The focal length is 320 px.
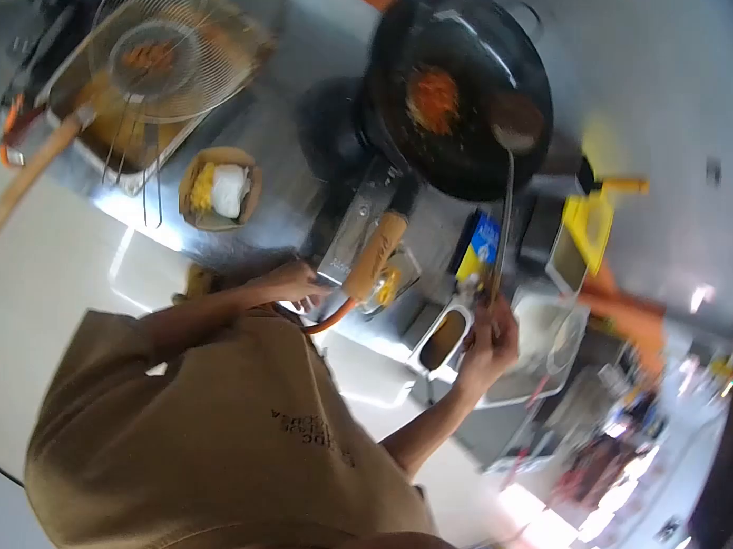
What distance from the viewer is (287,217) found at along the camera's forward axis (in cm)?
60.5

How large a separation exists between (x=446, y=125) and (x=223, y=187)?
1.365 ft

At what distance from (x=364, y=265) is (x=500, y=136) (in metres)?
0.30

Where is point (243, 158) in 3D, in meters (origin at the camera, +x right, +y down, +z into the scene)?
(-0.191, -0.186, 0.464)

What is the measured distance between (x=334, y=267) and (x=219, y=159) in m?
0.27

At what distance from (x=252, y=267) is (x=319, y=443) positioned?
44.7 cm

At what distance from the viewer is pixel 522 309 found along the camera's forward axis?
93.3 centimetres

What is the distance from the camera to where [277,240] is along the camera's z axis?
1.970 ft

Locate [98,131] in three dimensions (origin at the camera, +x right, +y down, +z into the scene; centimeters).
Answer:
(-41.3, -22.6, 33.9)

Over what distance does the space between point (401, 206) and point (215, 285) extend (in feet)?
1.37

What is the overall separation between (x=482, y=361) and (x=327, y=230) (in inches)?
16.78

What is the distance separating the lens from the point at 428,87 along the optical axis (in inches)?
20.63

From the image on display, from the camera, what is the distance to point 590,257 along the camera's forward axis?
849 mm

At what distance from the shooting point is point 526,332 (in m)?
1.00

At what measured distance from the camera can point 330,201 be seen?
652 millimetres

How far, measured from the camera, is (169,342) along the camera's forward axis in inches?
14.49

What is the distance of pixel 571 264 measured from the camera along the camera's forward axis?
0.97m

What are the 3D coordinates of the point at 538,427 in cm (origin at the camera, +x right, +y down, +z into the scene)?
(83.0, 71.1, 123.8)
